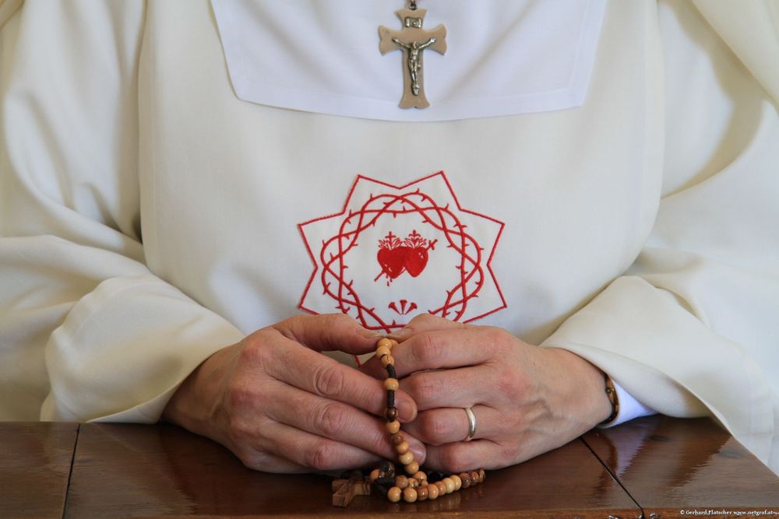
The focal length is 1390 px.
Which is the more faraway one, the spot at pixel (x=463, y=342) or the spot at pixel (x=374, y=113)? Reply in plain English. That would be the spot at pixel (x=374, y=113).
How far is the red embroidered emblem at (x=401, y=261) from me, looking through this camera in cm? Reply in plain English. Around 92.4 cm.
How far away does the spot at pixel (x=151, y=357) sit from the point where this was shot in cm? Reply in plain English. 89.9 cm.
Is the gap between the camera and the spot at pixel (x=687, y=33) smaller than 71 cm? no
